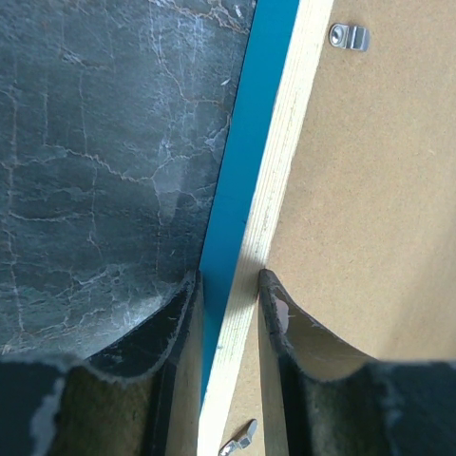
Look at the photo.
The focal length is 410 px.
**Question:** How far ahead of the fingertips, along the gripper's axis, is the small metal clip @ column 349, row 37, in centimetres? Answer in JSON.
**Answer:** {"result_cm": 6.9}

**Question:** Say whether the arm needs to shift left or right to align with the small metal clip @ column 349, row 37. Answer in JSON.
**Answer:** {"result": "right"}

